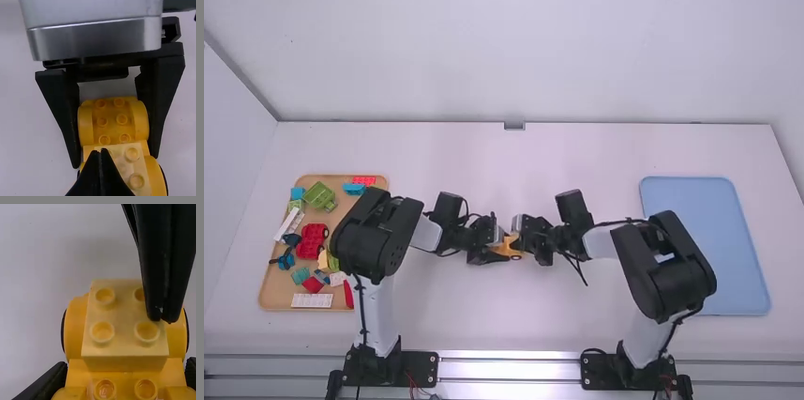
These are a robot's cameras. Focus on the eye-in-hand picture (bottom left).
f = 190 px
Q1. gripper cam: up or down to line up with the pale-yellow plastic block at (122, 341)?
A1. Up.

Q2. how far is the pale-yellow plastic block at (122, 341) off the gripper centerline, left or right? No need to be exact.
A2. Left 1 mm.

